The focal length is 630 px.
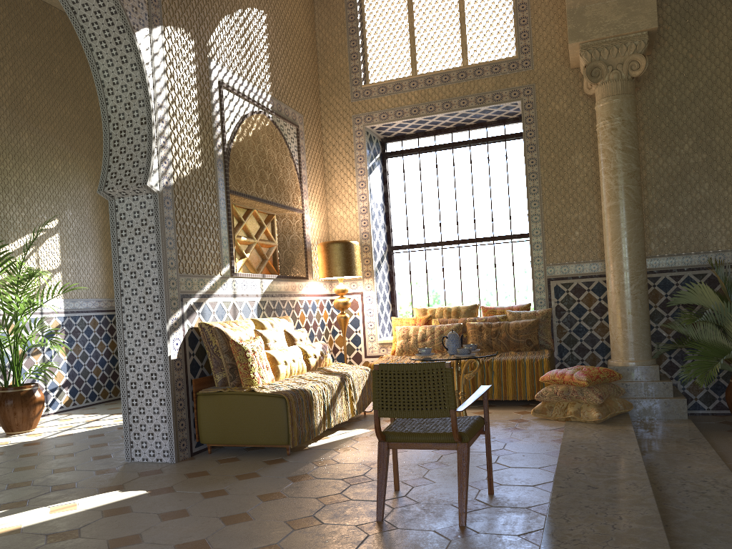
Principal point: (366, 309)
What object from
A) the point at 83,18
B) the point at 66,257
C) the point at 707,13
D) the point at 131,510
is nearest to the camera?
the point at 131,510

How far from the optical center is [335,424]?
831cm

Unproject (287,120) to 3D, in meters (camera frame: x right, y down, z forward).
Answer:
(-1.30, -3.15, 10.51)

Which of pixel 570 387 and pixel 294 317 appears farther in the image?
pixel 294 317

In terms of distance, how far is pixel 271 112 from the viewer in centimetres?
999

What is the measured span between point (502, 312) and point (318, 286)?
3.25 meters

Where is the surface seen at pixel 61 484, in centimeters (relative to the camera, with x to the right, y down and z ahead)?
(-318, 182, 661)

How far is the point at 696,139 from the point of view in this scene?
9.81m

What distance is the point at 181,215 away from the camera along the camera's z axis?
25.0 feet

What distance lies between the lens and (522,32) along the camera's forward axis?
10.6 meters

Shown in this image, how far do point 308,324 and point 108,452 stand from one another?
155 inches

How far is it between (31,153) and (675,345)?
1179 cm

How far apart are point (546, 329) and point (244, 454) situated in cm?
529

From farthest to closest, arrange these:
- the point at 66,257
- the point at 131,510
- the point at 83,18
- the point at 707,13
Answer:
the point at 66,257
the point at 707,13
the point at 83,18
the point at 131,510

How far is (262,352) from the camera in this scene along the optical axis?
25.8 feet

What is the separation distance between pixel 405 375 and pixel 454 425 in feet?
1.70

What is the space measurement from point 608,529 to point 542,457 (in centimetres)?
206

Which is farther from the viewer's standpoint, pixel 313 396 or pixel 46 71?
pixel 46 71

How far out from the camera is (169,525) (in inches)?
200

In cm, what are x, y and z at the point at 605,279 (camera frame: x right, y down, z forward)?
(389, -49, 1031)

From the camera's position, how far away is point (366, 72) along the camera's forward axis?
11.9 metres

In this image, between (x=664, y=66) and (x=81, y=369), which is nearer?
(x=664, y=66)

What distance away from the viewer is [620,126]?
9324 mm
